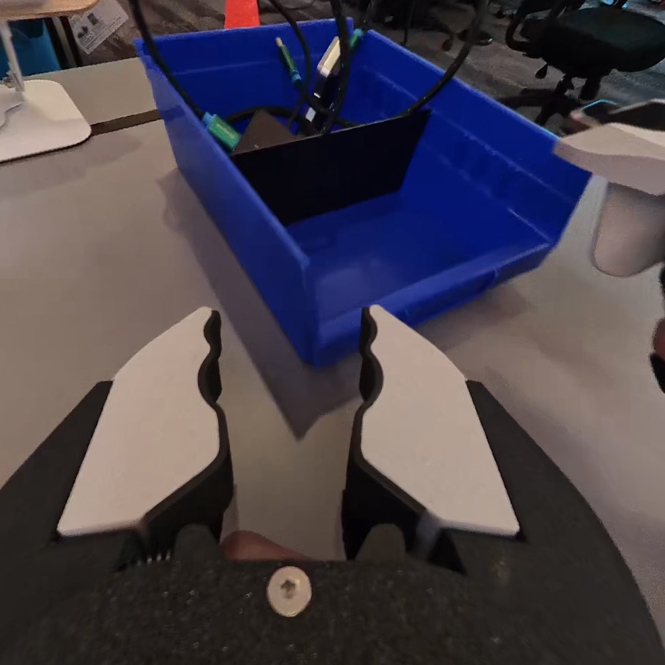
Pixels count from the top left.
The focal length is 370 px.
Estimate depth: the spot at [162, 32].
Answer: Around 226.3 centimeters
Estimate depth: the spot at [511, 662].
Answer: Around 4.5 centimeters
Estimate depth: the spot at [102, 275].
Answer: Around 26.5 centimeters
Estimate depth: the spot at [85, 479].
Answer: Around 6.2 centimeters
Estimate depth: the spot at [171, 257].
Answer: Around 28.7 centimeters
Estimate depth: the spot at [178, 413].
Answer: Around 7.8 centimeters
